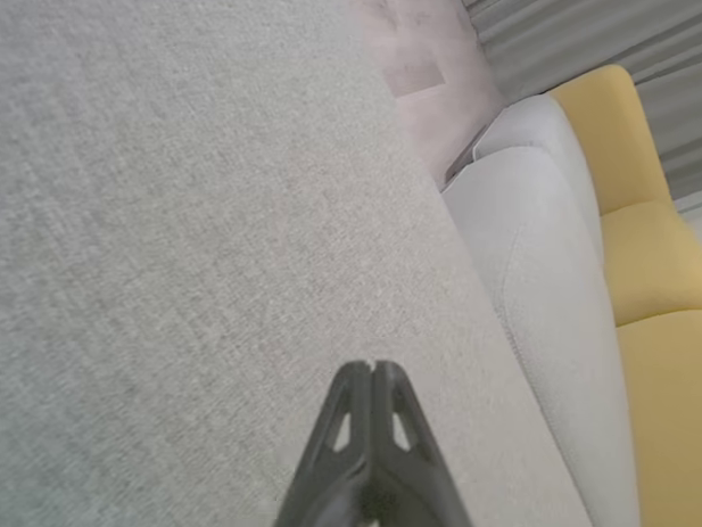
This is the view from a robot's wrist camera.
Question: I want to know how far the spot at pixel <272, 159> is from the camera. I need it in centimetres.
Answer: 21.6 centimetres from the camera.

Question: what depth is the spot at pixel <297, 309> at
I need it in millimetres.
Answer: That's 194 millimetres.

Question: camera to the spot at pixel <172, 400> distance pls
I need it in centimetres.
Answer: 14.1 centimetres from the camera.

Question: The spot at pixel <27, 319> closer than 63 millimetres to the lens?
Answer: no

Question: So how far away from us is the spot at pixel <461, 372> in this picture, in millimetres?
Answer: It's 293 millimetres away.

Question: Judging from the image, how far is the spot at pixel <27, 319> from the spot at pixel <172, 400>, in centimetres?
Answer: Best guess: 3.9 centimetres.

